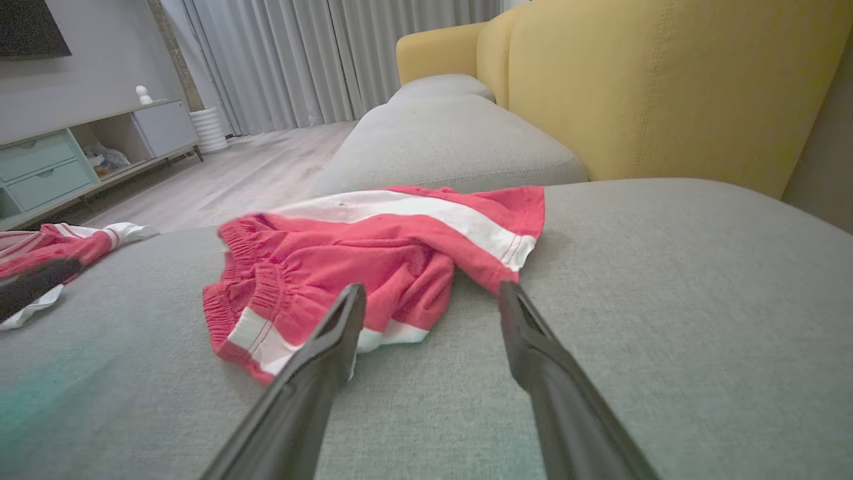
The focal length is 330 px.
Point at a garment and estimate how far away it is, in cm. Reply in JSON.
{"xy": [386, 239], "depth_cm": 23.4}
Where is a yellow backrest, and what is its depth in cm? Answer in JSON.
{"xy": [674, 85], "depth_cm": 47.4}
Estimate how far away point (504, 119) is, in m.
0.90
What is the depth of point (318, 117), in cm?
353.1
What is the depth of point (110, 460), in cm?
17.7
